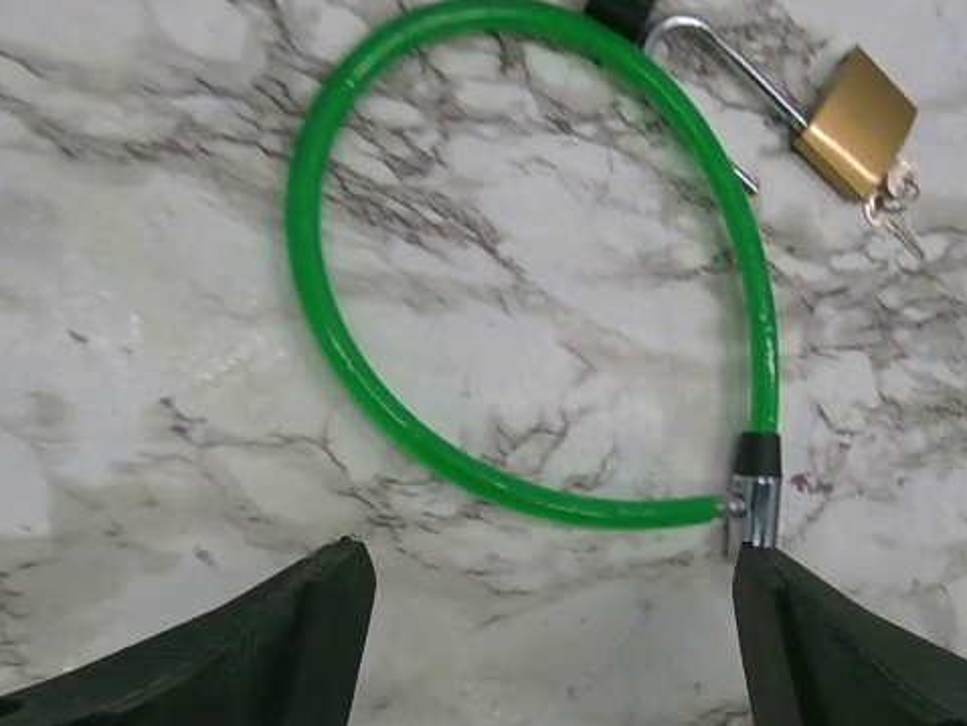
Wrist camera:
distance from camera to the brass padlock at (852, 138): 14.2 inches.
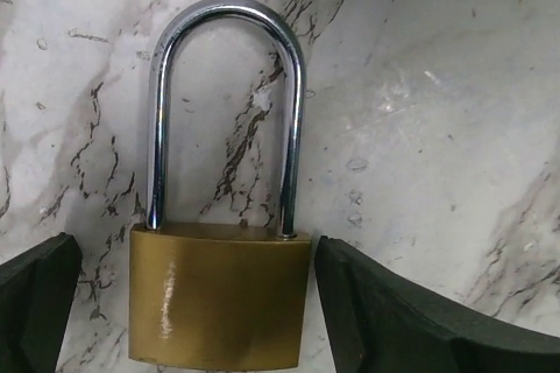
distance from camera to the brass padlock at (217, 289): 5.5 inches.
